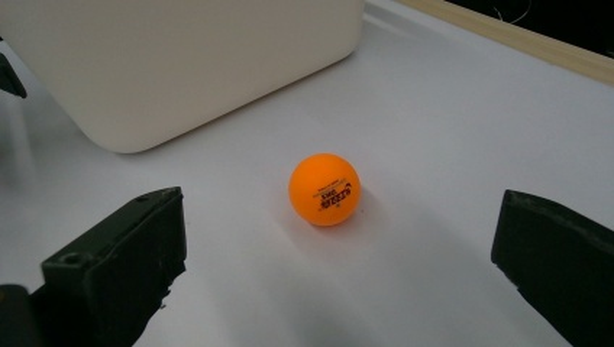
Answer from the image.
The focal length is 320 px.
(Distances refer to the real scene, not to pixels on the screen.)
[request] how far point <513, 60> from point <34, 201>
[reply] Approx. 40.0 cm
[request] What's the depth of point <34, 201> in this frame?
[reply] Approx. 20.5 cm
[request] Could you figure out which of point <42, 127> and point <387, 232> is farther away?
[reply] Point <42, 127>
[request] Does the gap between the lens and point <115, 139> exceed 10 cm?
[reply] Yes
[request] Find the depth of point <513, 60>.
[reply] Approx. 28.9 cm
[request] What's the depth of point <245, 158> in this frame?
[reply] Approx. 22.1 cm
